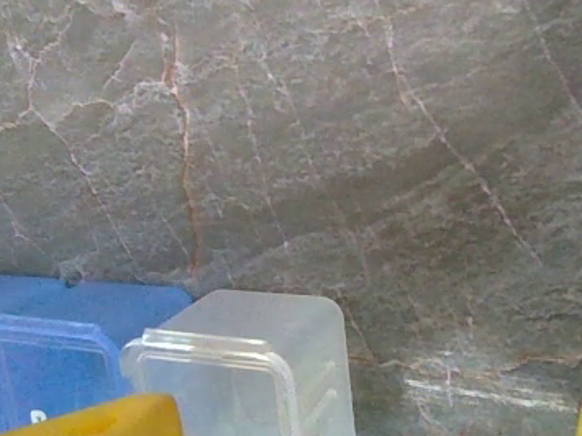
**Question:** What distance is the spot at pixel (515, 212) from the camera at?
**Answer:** about 8.9 cm

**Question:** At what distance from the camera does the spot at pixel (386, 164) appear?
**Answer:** about 9.6 cm

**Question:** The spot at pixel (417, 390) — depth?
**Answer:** about 10.5 cm

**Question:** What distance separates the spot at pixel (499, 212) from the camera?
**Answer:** about 9.0 cm

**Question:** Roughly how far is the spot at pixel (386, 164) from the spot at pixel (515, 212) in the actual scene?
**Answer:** about 2.1 cm

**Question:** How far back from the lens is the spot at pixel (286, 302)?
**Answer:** about 10.7 cm

